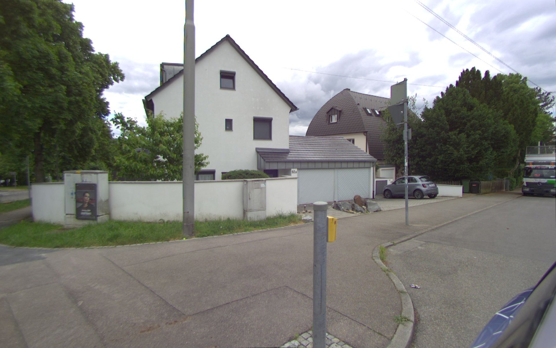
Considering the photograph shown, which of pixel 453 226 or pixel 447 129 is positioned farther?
pixel 447 129

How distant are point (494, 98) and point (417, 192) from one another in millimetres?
17983

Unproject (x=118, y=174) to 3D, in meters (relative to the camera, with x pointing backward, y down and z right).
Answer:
(-9.79, 0.11, -5.30)

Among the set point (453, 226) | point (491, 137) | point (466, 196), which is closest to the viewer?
point (453, 226)

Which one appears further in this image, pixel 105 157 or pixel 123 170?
pixel 105 157

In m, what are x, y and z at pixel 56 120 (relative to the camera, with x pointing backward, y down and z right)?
(-13.38, -2.24, -10.11)

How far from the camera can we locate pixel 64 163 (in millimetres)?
29509

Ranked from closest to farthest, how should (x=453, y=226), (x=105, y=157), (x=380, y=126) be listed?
(x=453, y=226) < (x=380, y=126) < (x=105, y=157)

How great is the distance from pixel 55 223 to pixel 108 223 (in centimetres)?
272

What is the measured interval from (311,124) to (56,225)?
100 ft

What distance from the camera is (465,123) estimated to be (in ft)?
73.1

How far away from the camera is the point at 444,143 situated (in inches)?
884

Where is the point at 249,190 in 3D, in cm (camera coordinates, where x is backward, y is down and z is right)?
(-803, 53, -69)

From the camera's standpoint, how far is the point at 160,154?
32.9 ft

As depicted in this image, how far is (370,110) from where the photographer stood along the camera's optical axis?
100 feet

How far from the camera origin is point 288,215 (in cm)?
898

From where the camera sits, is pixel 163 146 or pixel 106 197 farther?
pixel 163 146

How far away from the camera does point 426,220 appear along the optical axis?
9.16 meters

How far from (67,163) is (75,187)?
1084 inches

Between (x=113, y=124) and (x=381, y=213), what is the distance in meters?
53.2

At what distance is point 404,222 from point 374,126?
2288 centimetres

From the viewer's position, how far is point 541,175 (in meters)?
23.4

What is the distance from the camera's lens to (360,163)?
19.4m
